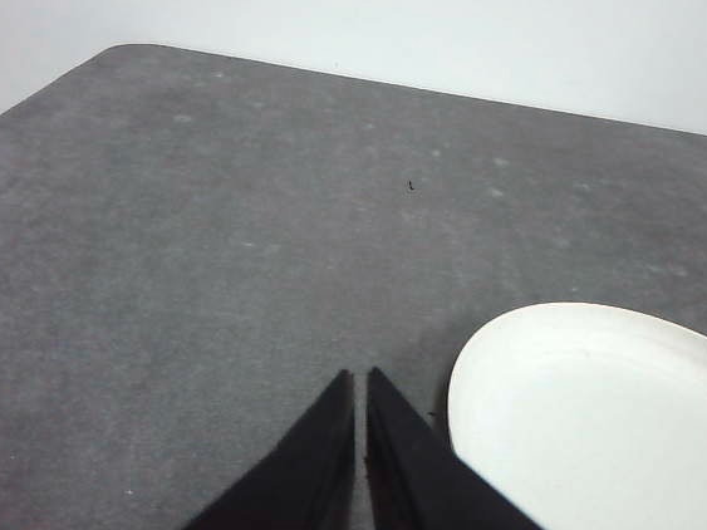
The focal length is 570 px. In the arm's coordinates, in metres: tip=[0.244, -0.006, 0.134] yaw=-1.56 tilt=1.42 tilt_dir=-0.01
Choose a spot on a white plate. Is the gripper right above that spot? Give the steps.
White plate: pixel (603, 425)
Where the gripper would land: below the picture
Offset right in the picture: about 0.139 m
Offset up in the picture: about 0.116 m
Picture right, in the arm's axes = (cos(yaw), sin(yaw)) = (cos(-1.56), sin(-1.56)) = (0.011, -1.000)
Picture up, in the arm's axes = (-sin(yaw), cos(yaw)) = (1.000, 0.011)
Move = offset right * picture right + offset up * picture up = 0.139 * (0.011, -1.000) + 0.116 * (1.000, 0.011) = (0.118, -0.138) m
New position = tip + move = (0.244, -0.006) + (0.118, -0.138) = (0.362, -0.144) m
Distance to move = sqrt(0.118^2 + (-0.138)^2) = 0.182 m
Lined up (within 0.02 m)? 0.182 >= 0.02, so no
